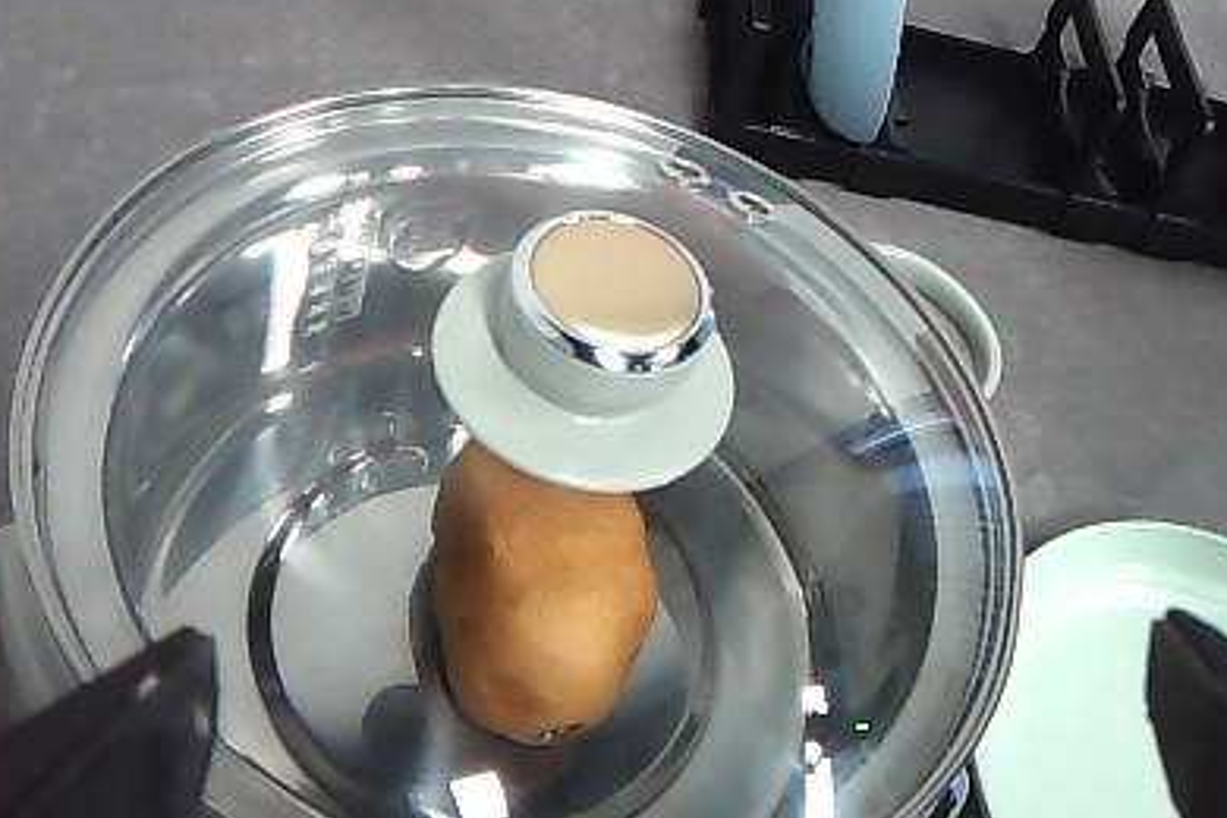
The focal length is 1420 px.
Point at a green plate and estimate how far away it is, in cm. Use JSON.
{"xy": [1074, 788], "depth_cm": 48.5}
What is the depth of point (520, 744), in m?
0.407
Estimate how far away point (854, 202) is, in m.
0.669
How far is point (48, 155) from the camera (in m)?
0.548
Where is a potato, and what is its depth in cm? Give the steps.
Pixel: (542, 564)
Endpoints: (434, 572), (643, 641)
Span in the image = √((643 - 434)² + (641 - 572)²) = 220 px
Real span ≈ 6.0 cm
Depth = focal length · real span / span in the image = 1420 · 6.0 / 220 = 38.7 cm
